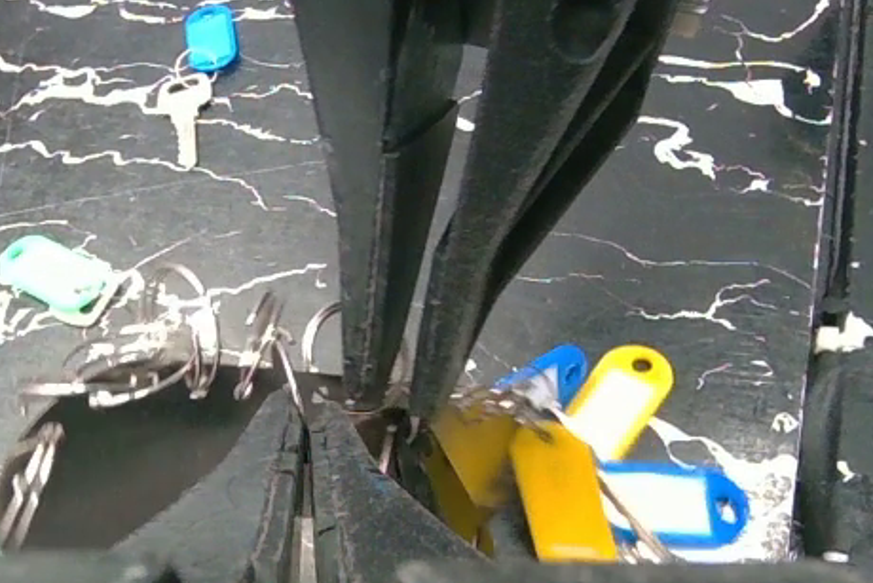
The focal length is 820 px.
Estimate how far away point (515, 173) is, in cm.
11.9
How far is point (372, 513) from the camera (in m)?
0.09
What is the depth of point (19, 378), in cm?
29.1
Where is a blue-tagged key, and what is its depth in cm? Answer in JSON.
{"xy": [687, 502], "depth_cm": 21.8}
